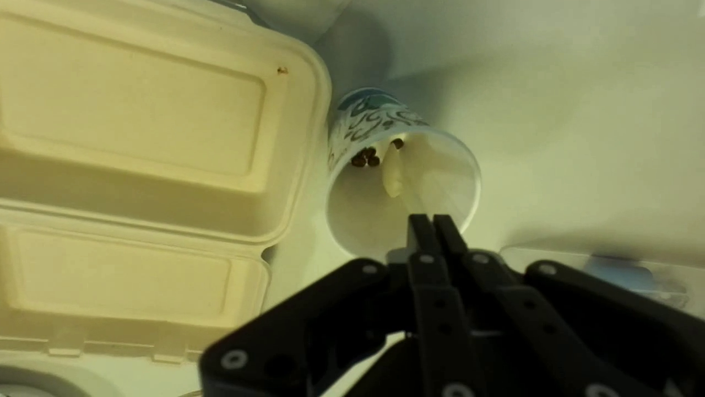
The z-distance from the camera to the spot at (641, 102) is 332 millimetres.
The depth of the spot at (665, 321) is 97 millimetres.
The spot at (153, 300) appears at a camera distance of 369 millimetres.
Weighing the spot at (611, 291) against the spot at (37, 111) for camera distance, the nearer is the spot at (611, 291).
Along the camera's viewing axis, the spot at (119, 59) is 262 millimetres out.
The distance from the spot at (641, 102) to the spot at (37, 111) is 454 millimetres.
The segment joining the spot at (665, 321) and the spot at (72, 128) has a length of 336 millimetres.
